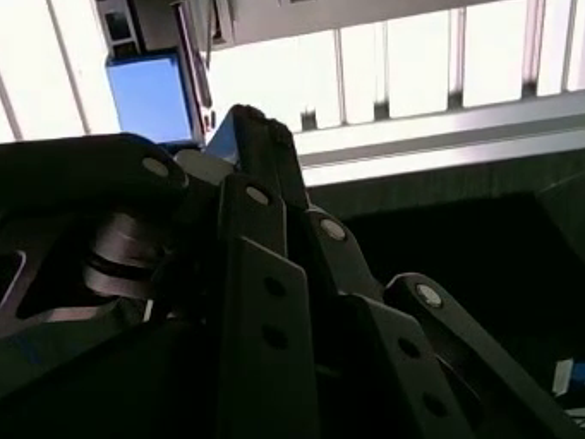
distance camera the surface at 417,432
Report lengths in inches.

about 3.1 inches

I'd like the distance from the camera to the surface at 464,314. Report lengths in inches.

about 4.7 inches

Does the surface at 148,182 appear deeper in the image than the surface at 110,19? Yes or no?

no

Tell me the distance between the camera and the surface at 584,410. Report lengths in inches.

about 47.2 inches

